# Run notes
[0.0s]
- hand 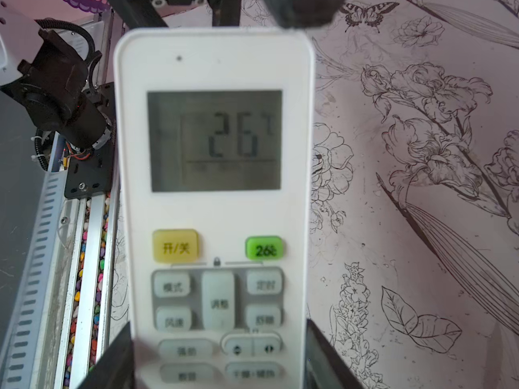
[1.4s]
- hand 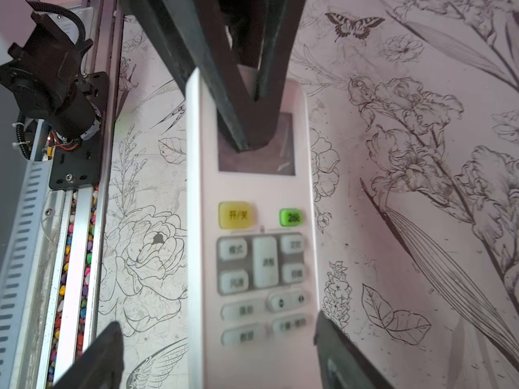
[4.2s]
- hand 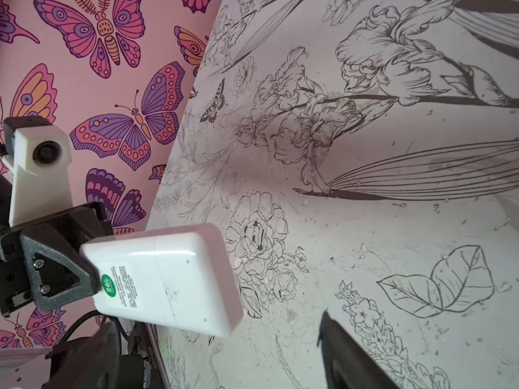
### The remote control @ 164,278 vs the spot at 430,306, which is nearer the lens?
The remote control @ 164,278.

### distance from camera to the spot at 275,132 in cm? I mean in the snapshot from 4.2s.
Around 34.6 cm.

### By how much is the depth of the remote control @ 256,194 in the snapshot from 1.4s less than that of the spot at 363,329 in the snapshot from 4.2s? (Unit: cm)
11.9 cm.

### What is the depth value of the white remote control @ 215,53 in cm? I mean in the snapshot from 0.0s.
Around 6.9 cm.

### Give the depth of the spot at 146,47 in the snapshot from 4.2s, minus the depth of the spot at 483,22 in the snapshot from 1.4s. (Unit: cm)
10.8 cm.

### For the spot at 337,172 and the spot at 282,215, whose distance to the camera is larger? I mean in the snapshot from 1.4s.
The spot at 337,172.

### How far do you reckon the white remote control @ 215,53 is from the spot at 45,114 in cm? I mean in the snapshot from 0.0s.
Around 33.1 cm.

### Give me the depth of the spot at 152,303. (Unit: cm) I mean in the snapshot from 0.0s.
Around 7.8 cm.

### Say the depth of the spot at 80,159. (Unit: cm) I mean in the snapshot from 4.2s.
Around 55.4 cm.

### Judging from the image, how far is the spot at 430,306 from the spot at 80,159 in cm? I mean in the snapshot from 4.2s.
Around 63.9 cm.

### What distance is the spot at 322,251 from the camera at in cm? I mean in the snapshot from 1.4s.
Around 32.4 cm.

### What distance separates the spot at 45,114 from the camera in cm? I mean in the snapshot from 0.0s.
Around 28.6 cm.

